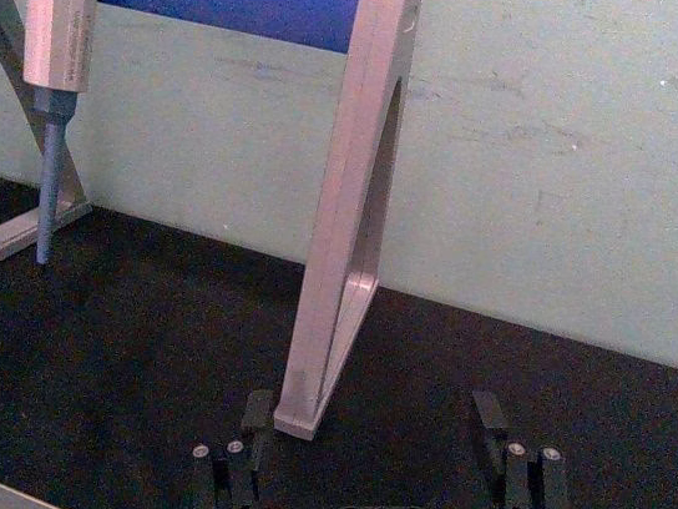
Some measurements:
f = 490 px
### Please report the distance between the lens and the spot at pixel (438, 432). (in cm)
Looks like 30.6cm.

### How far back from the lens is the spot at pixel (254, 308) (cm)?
That's 38.1cm.

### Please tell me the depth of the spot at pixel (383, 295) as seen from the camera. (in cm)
Depth: 41.5cm.

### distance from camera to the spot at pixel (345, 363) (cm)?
The depth is 34.4cm.

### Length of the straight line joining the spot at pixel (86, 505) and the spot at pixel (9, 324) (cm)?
I'd say 15.5cm.

